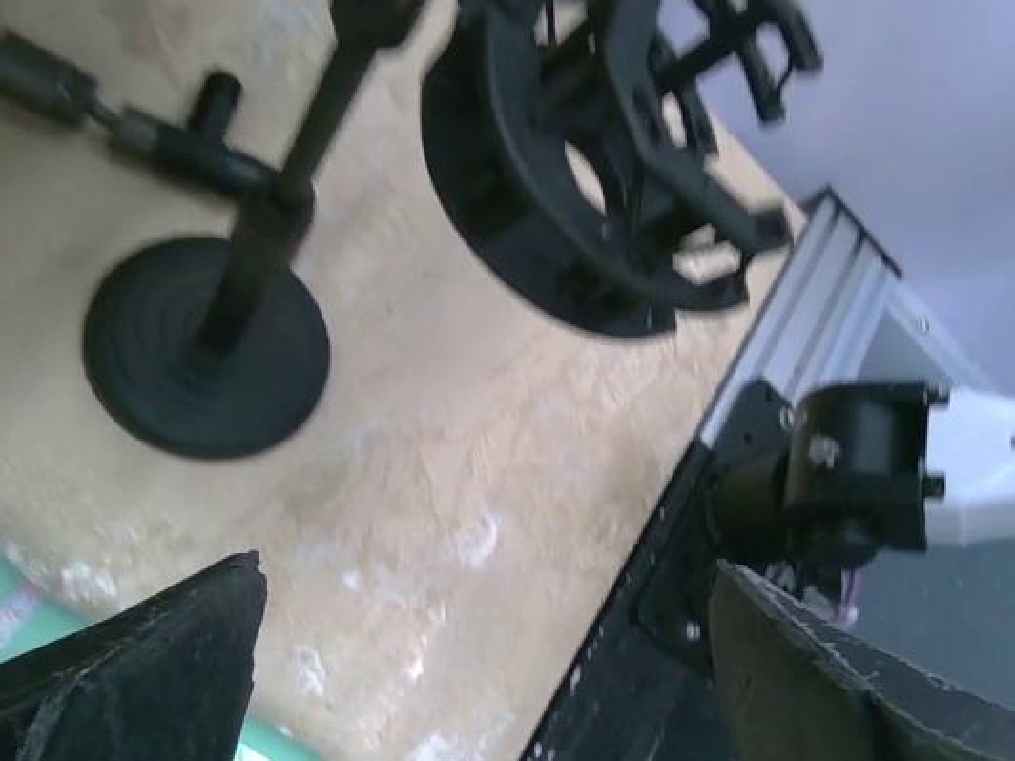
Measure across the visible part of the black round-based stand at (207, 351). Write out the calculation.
Physical span: about 10.6 cm
Edge pixels: (94, 298), (316, 403)
Apparent span = sqrt((316 - 94)^2 + (403 - 298)^2) = 246 px
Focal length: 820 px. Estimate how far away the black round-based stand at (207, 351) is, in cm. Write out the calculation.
Distance = focal length * physical span / apparent span = 820 * 10.6 / 246 = 35.3 cm
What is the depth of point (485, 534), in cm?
43.8
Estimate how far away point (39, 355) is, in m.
0.351
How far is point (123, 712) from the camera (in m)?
0.094
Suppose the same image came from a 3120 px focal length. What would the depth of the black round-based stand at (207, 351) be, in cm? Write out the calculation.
Distance = focal length * physical span / apparent span = 3120 * 10.6 / 246 = 134.4 cm
